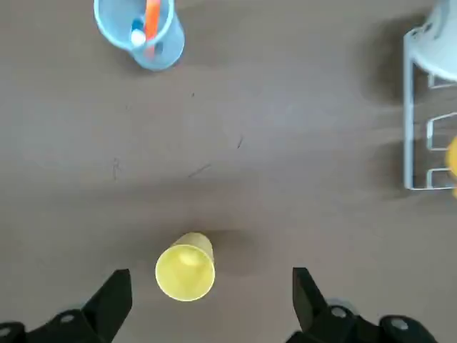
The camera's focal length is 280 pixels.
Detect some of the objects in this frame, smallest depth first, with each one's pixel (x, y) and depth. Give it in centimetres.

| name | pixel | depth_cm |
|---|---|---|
| blue and white marker | [138, 35] | 28.7 |
| orange marker | [152, 13] | 31.8 |
| clear blue plastic cup | [114, 18] | 33.1 |
| white wire rack | [409, 63] | 38.9 |
| yellow plastic object | [185, 271] | 40.1 |

